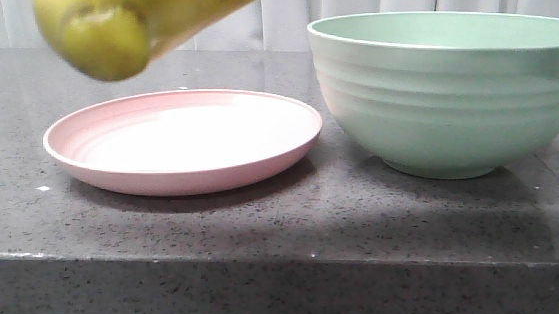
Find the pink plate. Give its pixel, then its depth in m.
(117, 144), 0.400 m
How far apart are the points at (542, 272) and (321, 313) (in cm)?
11.5
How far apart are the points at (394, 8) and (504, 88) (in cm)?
59.2
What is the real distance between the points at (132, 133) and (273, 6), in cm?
46.5
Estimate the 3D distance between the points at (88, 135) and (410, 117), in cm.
26.0
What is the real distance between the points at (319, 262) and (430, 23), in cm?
27.3
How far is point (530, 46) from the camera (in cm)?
39.5
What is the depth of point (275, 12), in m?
0.806
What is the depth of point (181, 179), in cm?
28.2
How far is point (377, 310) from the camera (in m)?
0.261
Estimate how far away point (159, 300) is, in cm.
26.2
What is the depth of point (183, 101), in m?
0.454
